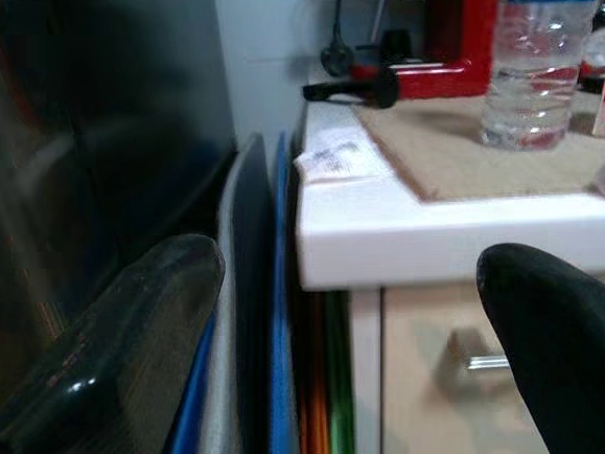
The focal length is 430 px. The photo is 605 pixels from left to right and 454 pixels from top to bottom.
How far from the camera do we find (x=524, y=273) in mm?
82

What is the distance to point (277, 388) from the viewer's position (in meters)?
0.23

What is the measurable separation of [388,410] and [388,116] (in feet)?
0.93

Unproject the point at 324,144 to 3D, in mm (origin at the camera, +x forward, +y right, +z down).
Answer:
(349, 18, -68)

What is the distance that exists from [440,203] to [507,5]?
0.17 m

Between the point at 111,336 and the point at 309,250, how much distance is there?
6.92 inches

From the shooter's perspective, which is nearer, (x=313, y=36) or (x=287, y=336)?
(x=287, y=336)

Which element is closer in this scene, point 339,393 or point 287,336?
point 287,336

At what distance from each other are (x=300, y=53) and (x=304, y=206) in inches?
21.51

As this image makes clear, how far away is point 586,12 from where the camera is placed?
26.6cm

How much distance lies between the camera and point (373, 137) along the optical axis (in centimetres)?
36.2

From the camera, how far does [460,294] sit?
0.850 feet

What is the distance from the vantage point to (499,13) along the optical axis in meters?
0.30

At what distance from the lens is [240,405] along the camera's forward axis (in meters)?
0.22

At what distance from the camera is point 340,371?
327 millimetres

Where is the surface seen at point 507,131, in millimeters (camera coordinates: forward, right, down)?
(317, 157, -73)

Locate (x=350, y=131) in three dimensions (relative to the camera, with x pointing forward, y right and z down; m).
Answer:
(0.386, 0.044, -0.087)

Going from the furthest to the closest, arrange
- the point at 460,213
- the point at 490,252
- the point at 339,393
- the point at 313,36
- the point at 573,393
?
the point at 313,36, the point at 339,393, the point at 460,213, the point at 490,252, the point at 573,393

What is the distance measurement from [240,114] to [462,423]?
61.4 centimetres

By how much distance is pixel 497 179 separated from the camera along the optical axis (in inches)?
10.45

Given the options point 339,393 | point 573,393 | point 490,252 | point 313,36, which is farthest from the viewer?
point 313,36

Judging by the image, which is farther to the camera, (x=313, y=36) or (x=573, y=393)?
(x=313, y=36)

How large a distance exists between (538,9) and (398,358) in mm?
252
